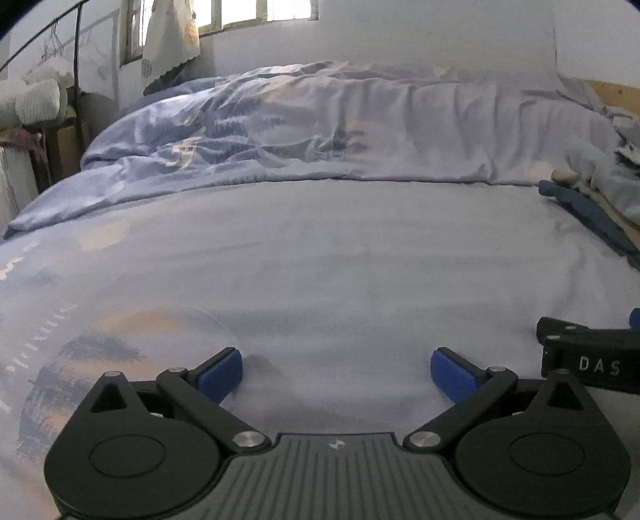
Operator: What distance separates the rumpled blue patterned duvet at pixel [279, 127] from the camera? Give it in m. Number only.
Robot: 0.597
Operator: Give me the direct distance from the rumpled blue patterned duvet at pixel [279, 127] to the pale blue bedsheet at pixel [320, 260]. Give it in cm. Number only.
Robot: 49.8
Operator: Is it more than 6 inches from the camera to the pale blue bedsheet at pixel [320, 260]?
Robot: Yep.
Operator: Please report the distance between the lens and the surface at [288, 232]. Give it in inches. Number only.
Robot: 11.1
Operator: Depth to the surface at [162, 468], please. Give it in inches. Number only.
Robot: 1.7
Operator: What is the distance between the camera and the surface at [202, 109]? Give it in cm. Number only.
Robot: 63.9
